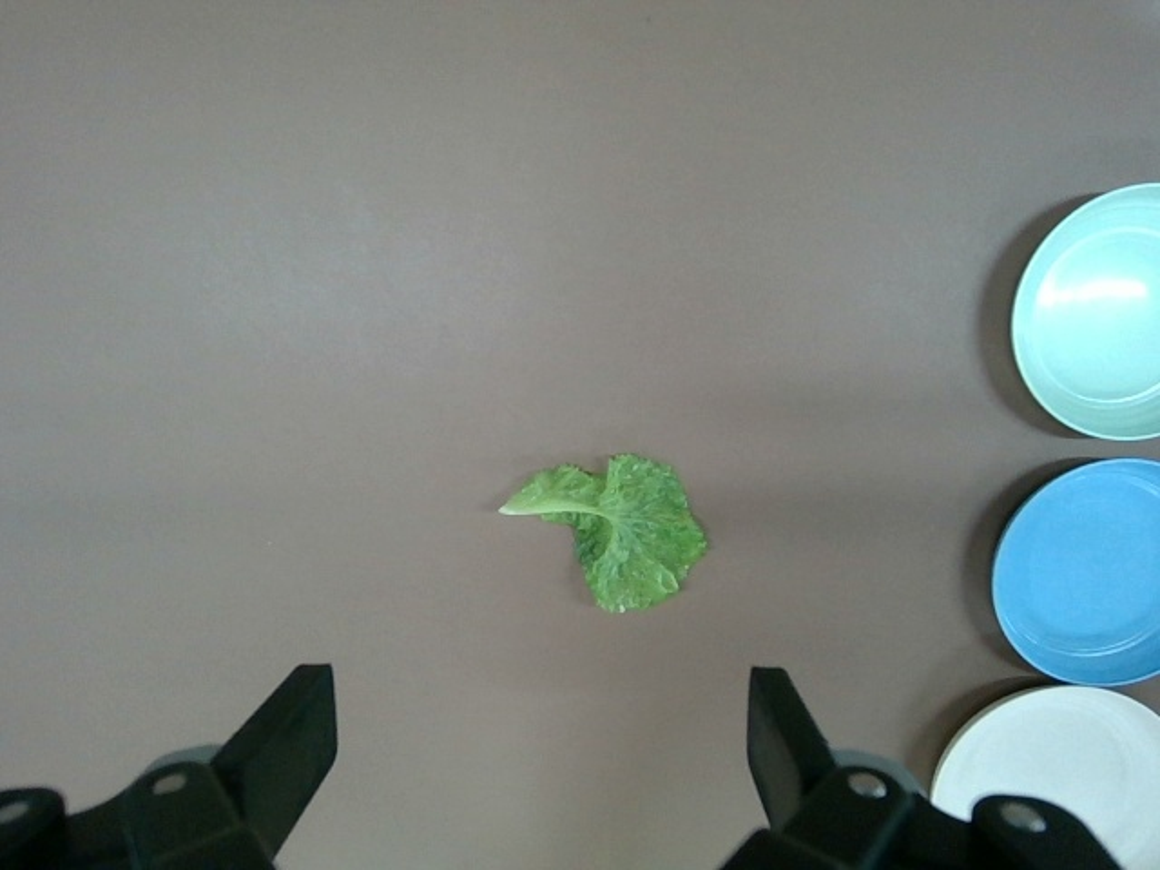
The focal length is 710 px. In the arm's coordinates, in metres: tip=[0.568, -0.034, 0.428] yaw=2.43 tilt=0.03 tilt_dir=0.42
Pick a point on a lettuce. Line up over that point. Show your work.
Lettuce: pixel (638, 533)
Going straight down, the gripper lands at: (581, 455)
Error right in the picture ≈ 0.047 m
Error up in the picture ≈ -0.065 m
Picture right, in the arm's axes = (cos(yaw), sin(yaw)) = (cos(2.43), sin(2.43)) = (-0.757, 0.653)
Picture up, in the arm's axes = (-sin(yaw), cos(yaw)) = (-0.653, -0.757)
Move = error right × picture right + error up × picture up = 0.047 × (-0.757, 0.653) + (-0.065) × (-0.653, -0.757) = (0.007, 0.080) m
New position = tip + move = (0.568, -0.034) + (0.007, 0.080) = (0.575, 0.046) m
Length of the move = √(0.007² + 0.080²) = 0.080 m
Lined up already (within 0.02 m)? 0.080 ≥ 0.02, so no
